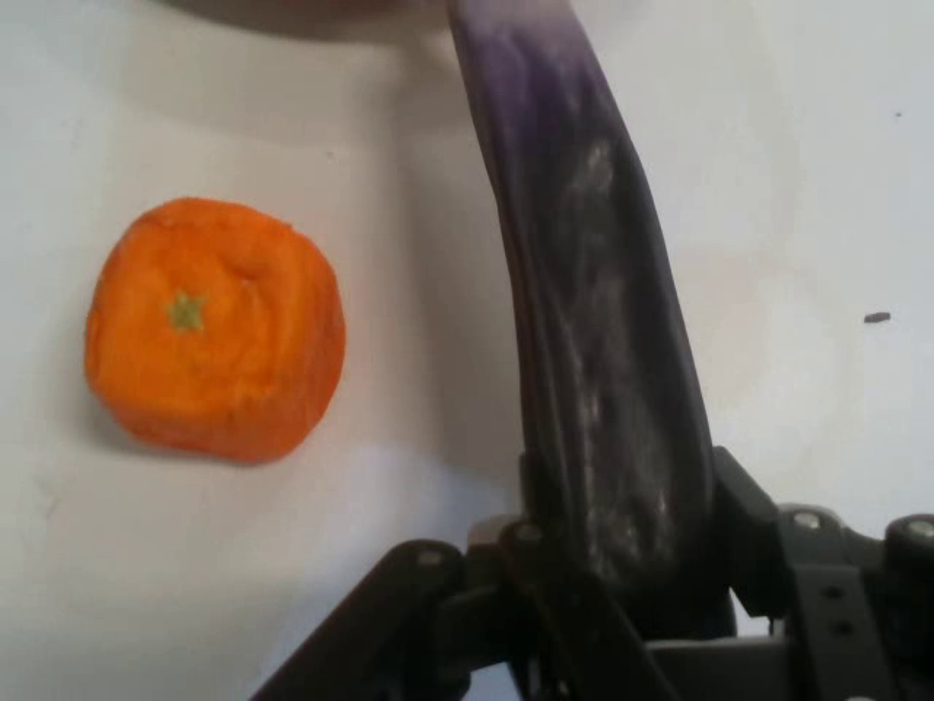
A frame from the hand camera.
The width of the orange fruit at pixel 213,349 is 2.6 inches.
The picture puts the orange fruit at pixel 213,349 at a depth of 7.6 inches.
The straight-line distance between the eggplant at pixel 599,367 and the orange fruit at pixel 213,349 is 3.3 inches.
